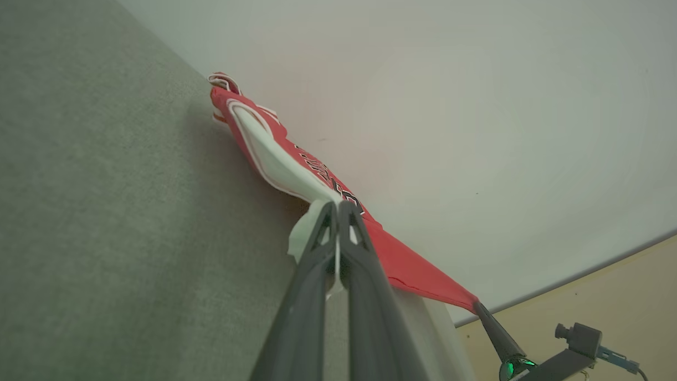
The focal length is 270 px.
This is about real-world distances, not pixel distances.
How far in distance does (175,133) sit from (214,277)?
114 mm

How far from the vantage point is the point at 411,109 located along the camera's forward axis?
1.643ft

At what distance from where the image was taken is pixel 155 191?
0.484 ft

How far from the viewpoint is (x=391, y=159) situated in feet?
1.845

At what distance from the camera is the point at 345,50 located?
419mm

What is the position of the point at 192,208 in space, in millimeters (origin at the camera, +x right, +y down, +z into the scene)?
(-92, 11, 163)

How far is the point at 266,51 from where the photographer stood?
15.54 inches

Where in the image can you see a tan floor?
(616, 291)

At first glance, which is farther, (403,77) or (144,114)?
(403,77)

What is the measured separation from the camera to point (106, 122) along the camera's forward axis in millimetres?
145

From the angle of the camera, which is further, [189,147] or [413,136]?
[413,136]

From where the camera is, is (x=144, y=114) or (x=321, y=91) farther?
(x=321, y=91)

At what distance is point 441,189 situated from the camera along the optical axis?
0.632 metres

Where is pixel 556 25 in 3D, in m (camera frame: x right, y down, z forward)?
(0.353, -0.268, 0.427)

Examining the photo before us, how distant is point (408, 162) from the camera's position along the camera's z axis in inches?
22.57

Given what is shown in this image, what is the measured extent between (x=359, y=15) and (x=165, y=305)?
430 mm

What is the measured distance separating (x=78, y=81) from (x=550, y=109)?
0.693m

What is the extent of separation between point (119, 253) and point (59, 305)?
0.030 meters
